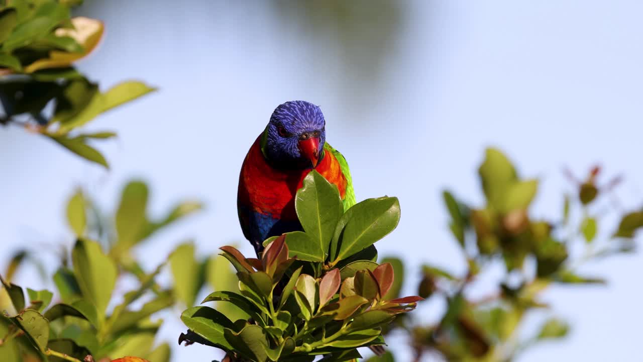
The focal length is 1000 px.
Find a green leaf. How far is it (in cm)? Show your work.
Position in the image: (107, 103)
Edge pixels: (60, 128), (143, 83)
Apparent size = sqrt((143 - 60)^2 + (128 - 83)^2) = 94 px
Physical size: about 5.9 cm
Distance from the camera = focal length * physical size / apparent size = 1000 * 5.9 / 94 = 62.8 cm
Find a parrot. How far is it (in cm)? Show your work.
Position in the image: (287, 171)
Edge pixels: (249, 241), (319, 107)
Apparent size = sqrt((319 - 249)^2 + (241 - 107)^2) = 151 px
Physical size: about 10.3 cm
Distance from the camera = focal length * physical size / apparent size = 1000 * 10.3 / 151 = 68.2 cm
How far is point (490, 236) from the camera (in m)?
0.685
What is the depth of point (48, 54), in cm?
59.4
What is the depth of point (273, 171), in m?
0.690
